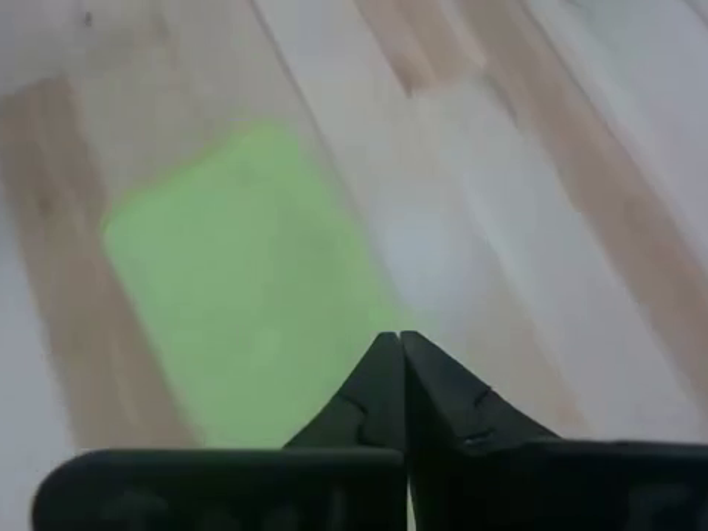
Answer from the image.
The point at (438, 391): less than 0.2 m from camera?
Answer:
yes
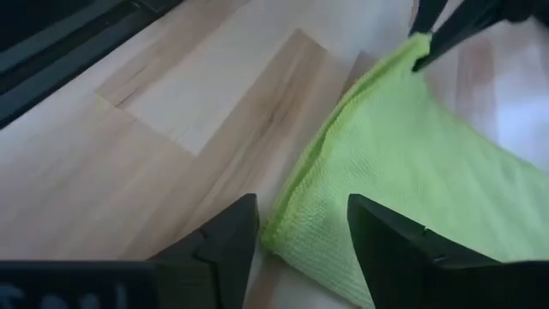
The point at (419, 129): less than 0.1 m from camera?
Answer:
no
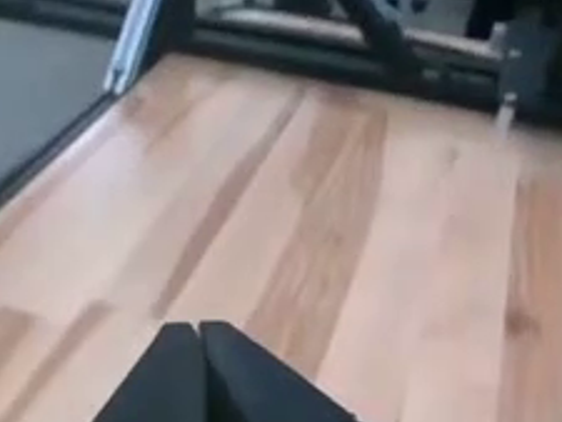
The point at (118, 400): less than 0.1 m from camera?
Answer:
yes
